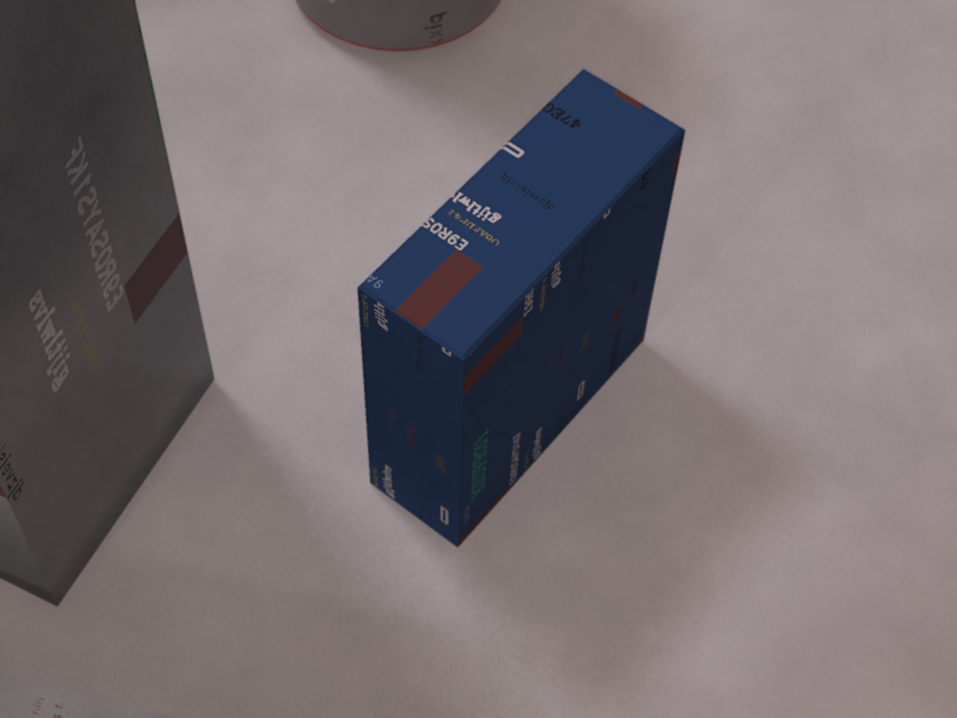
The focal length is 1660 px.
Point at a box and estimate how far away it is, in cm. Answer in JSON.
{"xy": [514, 303], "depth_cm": 33.4}
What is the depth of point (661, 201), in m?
0.375
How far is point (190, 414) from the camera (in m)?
0.417
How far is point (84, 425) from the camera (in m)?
0.361
